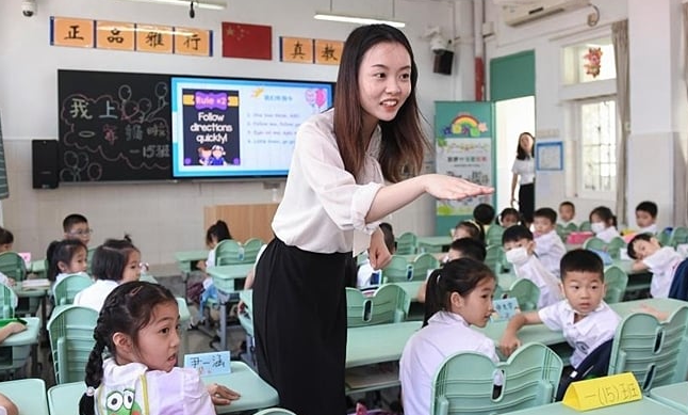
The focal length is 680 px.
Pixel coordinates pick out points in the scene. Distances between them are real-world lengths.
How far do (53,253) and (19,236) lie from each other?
3701 millimetres

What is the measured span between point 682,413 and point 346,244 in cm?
91

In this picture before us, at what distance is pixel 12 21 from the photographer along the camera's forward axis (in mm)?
7669

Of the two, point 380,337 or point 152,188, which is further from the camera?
point 152,188

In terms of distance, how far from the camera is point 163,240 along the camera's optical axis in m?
8.44

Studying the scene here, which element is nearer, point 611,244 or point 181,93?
point 611,244

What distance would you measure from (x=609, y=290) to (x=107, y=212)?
240 inches

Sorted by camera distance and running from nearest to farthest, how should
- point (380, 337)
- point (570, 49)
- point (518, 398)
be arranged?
1. point (518, 398)
2. point (380, 337)
3. point (570, 49)

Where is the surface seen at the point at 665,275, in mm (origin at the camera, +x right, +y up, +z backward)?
(2116, -449, -4398)

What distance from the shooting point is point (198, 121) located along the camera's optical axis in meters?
8.33

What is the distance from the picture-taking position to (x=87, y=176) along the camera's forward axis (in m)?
7.84

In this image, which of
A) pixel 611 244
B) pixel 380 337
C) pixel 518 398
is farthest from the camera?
pixel 611 244

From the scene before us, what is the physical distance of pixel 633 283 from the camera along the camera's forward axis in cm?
497

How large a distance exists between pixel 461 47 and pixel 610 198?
130 inches

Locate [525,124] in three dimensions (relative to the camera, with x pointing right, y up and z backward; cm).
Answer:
(303, 138, -1122)

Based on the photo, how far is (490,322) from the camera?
2.92 m

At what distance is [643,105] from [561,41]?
1812 mm

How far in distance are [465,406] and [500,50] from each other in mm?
8843

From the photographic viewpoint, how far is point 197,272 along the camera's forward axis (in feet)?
22.4

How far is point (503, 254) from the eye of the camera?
16.8 feet

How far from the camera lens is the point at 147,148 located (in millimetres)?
8092

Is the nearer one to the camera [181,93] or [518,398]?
[518,398]

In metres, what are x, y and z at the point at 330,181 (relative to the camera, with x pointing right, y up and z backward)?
(-0.02, 0.05, -1.28)
